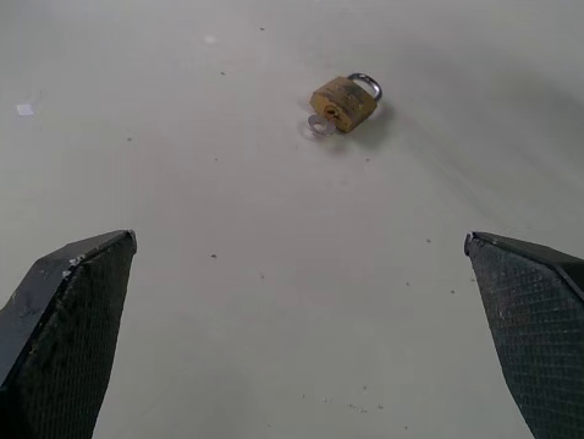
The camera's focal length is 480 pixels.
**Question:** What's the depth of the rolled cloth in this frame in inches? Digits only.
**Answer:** rolled cloth not visible

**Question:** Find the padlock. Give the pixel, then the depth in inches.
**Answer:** (346, 102), 9 inches

